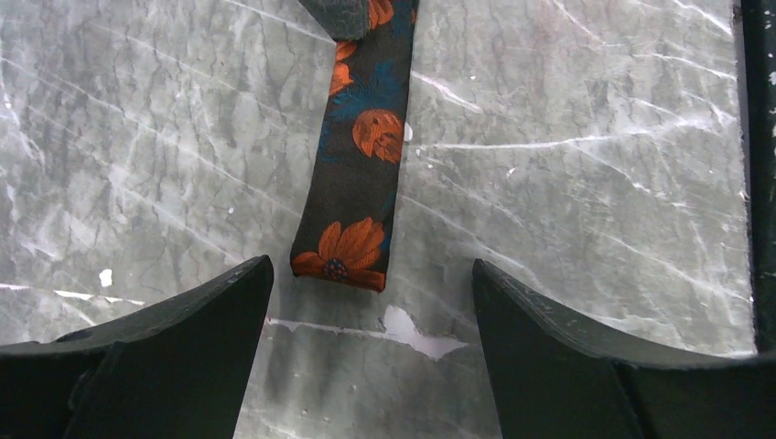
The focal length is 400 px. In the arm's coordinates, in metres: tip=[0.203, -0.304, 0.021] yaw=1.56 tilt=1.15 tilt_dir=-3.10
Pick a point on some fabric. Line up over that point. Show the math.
Fabric: pixel (340, 249)
Where the gripper would land: (370, 268)
Gap right in the picture ≈ -0.009 m
Gap up in the picture ≈ 0.005 m
Picture right, in the arm's axes = (cos(yaw), sin(yaw)) = (cos(1.56), sin(1.56)) = (0.011, 1.000)
Picture up, in the arm's axes = (-sin(yaw), cos(yaw)) = (-1.000, 0.011)
Move = gap right * picture right + gap up * picture up = -0.009 * (0.011, 1.000) + 0.005 * (-1.000, 0.011) = (-0.005, -0.009) m
Target = tip + move = (0.203, -0.304) + (-0.005, -0.009) = (0.198, -0.313) m
Length of the move = sqrt((-0.005)^2 + (-0.009)^2) = 0.010 m
Already lined up (within 0.02 m)? 0.010 < 0.02, so yes
